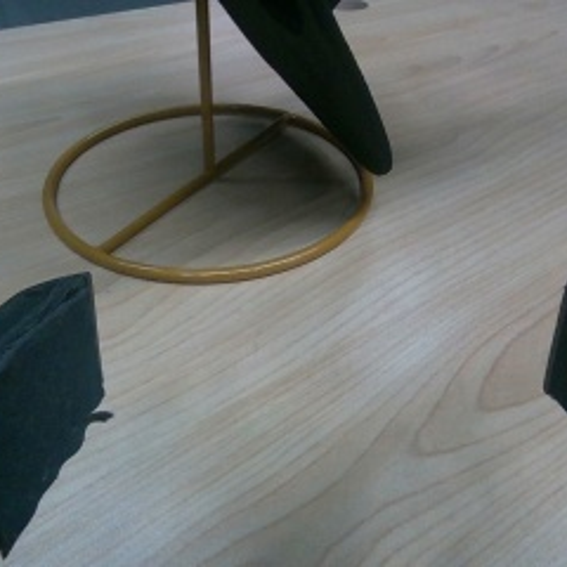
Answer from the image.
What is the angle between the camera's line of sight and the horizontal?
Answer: 42°
